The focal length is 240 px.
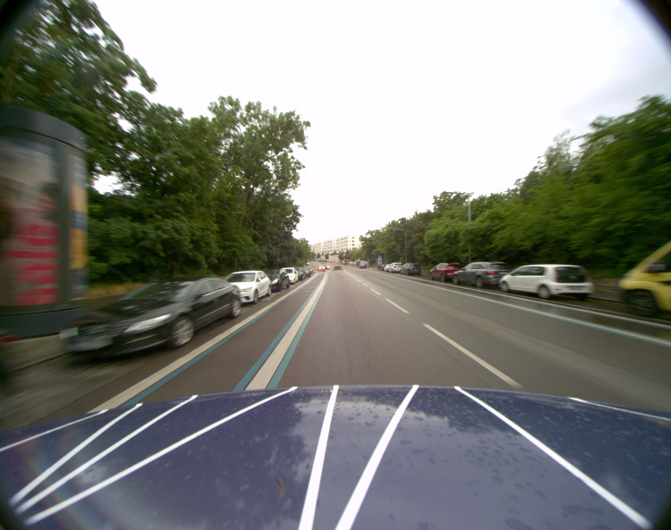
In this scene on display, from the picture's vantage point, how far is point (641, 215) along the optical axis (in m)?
9.22

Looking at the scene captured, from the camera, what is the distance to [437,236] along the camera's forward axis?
25689mm

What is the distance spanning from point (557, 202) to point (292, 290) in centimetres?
1686

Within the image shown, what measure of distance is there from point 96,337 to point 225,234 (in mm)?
20626

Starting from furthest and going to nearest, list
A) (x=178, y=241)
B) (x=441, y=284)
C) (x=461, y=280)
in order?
(x=441, y=284), (x=461, y=280), (x=178, y=241)

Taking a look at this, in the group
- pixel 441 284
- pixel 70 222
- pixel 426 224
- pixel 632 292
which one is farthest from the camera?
pixel 426 224

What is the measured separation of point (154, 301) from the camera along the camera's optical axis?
621 cm

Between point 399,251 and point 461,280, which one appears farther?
point 399,251

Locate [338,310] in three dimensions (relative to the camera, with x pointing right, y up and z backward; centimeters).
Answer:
(7, -156, -869)

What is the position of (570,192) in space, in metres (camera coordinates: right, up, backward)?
(13.96, 4.50, -14.08)

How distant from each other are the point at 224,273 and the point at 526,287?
23231mm

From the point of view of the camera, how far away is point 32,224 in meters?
4.94

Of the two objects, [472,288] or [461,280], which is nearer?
[472,288]

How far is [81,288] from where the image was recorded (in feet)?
19.1

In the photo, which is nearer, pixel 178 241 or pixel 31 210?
pixel 31 210

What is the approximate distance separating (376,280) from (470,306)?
49.9 ft

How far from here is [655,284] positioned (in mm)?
6224

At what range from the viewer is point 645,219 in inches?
354

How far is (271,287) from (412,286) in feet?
33.6

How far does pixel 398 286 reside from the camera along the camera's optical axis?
16997mm

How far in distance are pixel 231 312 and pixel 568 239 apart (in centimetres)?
1739

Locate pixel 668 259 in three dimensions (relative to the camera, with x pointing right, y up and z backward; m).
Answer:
(8.42, 0.21, -5.99)

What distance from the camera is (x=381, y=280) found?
23379 mm
